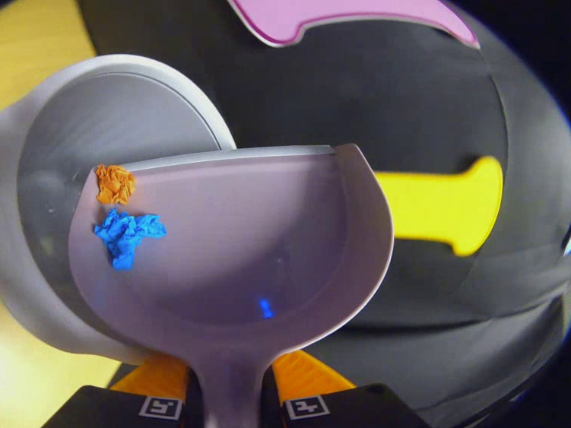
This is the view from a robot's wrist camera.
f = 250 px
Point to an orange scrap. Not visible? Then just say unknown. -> x=114, y=184
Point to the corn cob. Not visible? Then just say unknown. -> unknown
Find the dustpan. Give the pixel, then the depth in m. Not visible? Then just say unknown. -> x=258, y=256, 0.15 m
